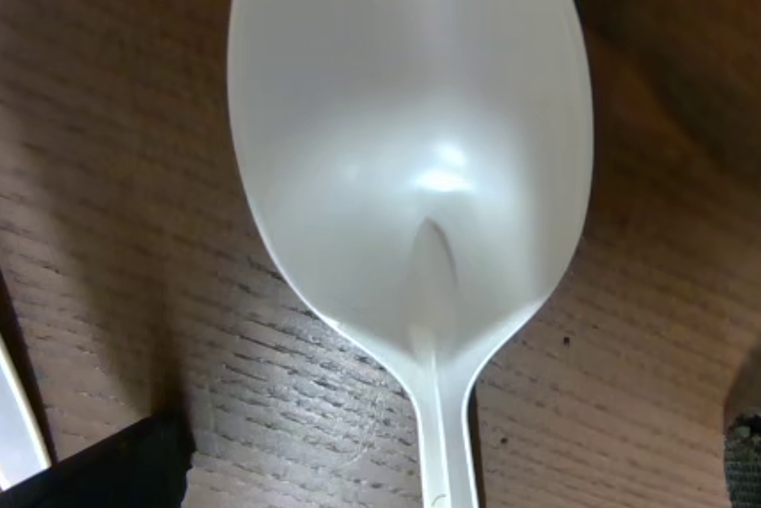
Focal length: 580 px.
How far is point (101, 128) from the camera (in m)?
0.070
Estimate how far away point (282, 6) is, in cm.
6.4
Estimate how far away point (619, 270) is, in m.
0.084
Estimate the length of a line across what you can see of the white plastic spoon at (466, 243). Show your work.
Physical size ≈ 4.1 cm
Endpoints: (266, 243), (575, 243)
Size in pixels = 575 - 266 = 309 px
